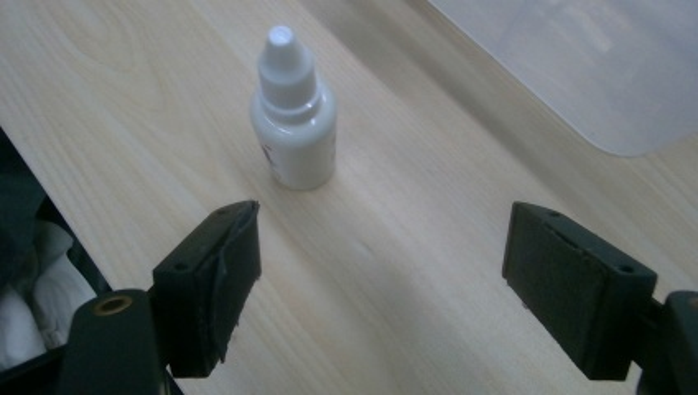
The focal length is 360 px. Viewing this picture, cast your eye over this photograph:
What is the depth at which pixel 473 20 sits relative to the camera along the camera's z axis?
0.201 meters

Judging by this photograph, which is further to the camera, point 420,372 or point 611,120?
point 611,120

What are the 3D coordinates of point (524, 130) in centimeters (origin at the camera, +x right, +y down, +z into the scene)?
(9.0, -3.4, 18.2)

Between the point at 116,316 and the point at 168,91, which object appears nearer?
the point at 116,316

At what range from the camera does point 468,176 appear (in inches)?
6.84

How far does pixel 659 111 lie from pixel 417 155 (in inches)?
5.31

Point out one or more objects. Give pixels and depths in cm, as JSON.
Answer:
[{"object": "bottle", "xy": [295, 112], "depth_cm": 11.2}]

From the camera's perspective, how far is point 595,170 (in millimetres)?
178

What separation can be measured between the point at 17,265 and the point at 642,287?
0.947ft

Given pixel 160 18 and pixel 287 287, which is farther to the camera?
pixel 160 18

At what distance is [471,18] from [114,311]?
21.5cm

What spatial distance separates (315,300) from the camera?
0.508ft

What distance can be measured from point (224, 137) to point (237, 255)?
0.354 feet

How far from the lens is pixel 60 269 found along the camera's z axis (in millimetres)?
234

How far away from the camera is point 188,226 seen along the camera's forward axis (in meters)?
0.162

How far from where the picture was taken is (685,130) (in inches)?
7.34

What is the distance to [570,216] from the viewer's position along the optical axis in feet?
0.560

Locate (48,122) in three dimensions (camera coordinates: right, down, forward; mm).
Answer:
(-146, -36, 173)
